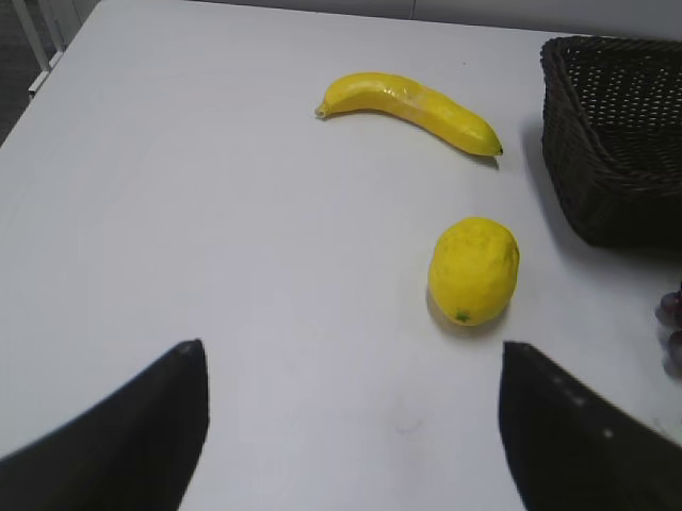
(1) Would the gripper have to move left or right to meet the lemon at pixel [474, 268]? Reply in plain English.
Solution: The lemon at pixel [474, 268] is positioned to the gripper's right.
(2) I need the approach-axis distance from the fingertips to the lemon at pixel [474, 268]. Reply in plain English.
Solution: Only counting the approach direction, the lemon at pixel [474, 268] is forward of the fingertip plane by 23.2 centimeters.
